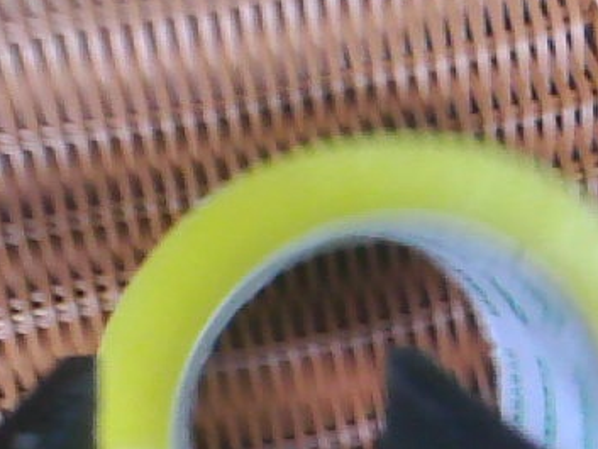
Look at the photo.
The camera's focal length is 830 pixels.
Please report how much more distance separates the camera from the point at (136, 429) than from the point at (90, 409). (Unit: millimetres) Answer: 33mm
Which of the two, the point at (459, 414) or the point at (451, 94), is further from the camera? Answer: the point at (451, 94)
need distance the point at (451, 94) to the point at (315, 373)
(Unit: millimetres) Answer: 75mm
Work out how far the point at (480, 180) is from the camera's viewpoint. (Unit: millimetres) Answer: 156mm
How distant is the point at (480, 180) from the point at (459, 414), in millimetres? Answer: 60mm
